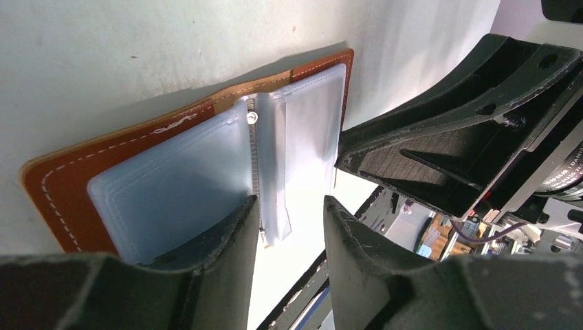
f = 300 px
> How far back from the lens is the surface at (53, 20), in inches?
The surface at (53, 20) sits about 2.7 inches away.
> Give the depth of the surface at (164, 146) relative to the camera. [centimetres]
Roughly 9.4 centimetres.
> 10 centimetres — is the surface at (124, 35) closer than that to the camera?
Yes.
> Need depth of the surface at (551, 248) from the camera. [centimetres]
It's 87.6 centimetres away.
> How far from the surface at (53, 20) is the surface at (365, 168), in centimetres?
approx 14.8 centimetres
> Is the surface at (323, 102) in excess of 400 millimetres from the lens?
No.
